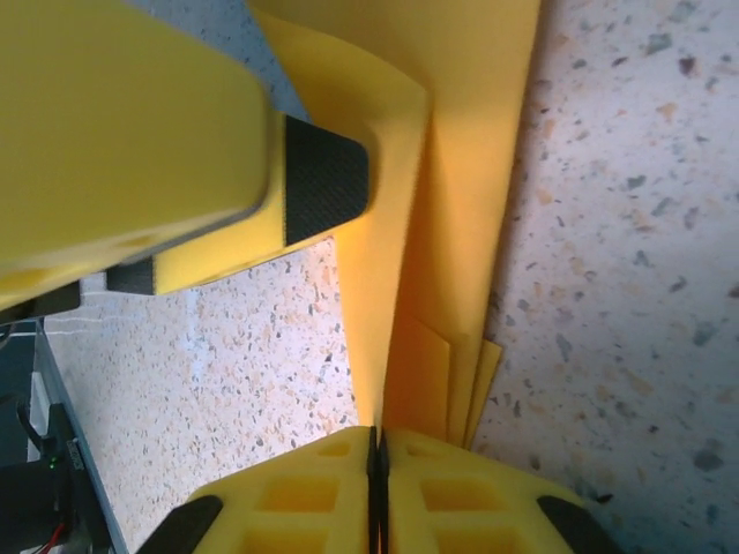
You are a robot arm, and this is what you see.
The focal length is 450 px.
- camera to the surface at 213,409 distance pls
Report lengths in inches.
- ~7 inches.
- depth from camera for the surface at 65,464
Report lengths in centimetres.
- ~35 centimetres.
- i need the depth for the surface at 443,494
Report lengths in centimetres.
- ~7 centimetres.
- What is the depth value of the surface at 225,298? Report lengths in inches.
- ~7 inches.
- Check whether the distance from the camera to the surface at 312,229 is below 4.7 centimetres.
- No.
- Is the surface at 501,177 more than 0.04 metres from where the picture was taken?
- Yes.
